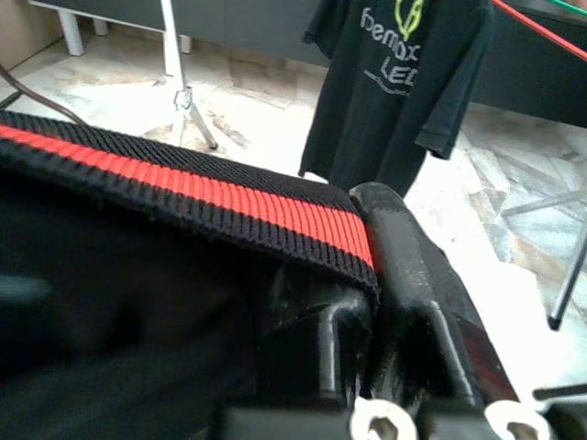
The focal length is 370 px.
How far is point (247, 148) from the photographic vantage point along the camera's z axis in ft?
4.132

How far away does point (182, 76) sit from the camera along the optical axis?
87.5cm

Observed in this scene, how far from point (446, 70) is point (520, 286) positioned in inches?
30.22

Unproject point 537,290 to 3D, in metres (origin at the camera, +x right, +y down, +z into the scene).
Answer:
(0.696, 0.226, 1.053)

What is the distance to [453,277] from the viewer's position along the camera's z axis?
0.218 feet

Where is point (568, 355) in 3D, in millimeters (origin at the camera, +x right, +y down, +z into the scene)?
(688, 363, 922)

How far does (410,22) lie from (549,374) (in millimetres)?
863

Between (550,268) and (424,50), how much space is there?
90.1 cm

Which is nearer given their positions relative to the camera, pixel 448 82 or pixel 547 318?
pixel 448 82

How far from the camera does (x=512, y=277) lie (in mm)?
1067

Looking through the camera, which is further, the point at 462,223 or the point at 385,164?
the point at 462,223

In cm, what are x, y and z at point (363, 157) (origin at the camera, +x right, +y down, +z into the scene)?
(14.2, -11.5, 77.1)

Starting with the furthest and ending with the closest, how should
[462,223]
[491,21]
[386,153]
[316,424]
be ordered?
[462,223] > [386,153] > [491,21] > [316,424]

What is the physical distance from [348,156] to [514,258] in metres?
0.691

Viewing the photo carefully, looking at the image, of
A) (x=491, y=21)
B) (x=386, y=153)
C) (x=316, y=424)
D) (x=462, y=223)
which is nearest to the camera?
(x=316, y=424)

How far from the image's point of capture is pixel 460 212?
1228 millimetres

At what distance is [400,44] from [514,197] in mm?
978

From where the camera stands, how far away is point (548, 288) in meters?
1.064

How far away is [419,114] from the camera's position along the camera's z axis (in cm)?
63.6

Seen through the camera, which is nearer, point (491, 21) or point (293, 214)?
point (293, 214)

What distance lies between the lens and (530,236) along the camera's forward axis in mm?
1212

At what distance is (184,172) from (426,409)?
56 mm

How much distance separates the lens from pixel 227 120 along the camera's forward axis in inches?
53.46
